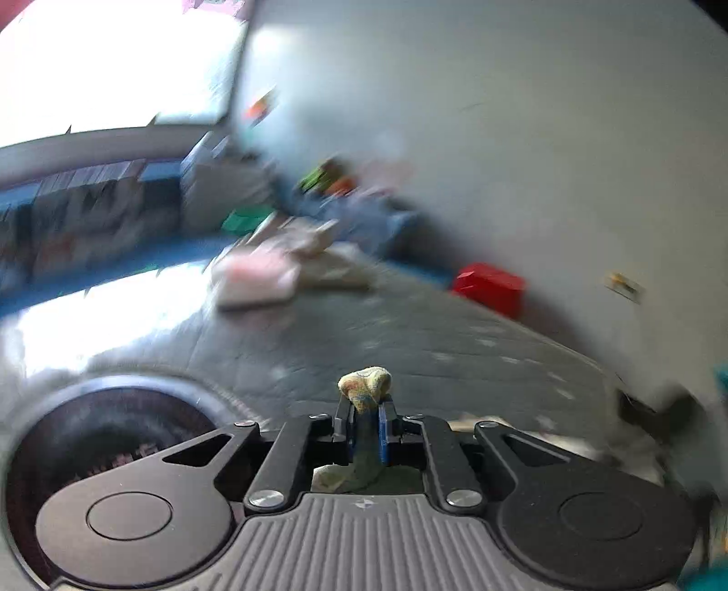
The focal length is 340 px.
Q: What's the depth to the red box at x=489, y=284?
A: Estimated at 140.8 cm.
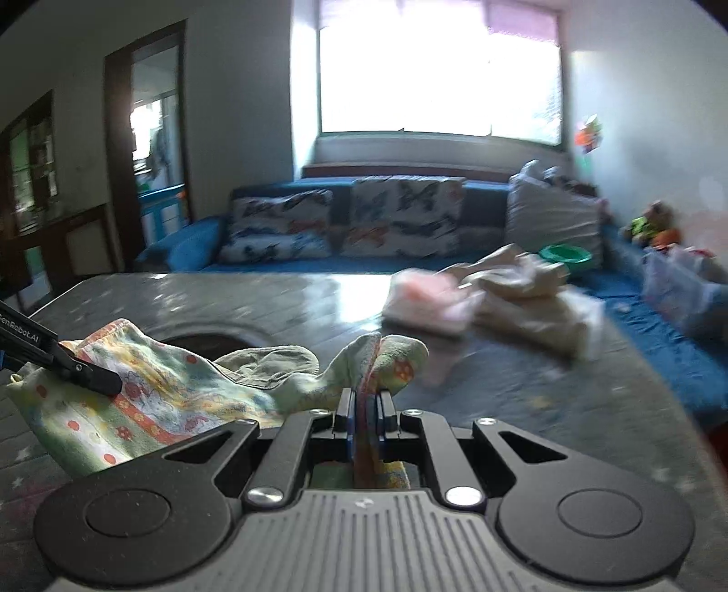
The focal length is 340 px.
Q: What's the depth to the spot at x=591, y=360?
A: Estimated at 37.0 cm.
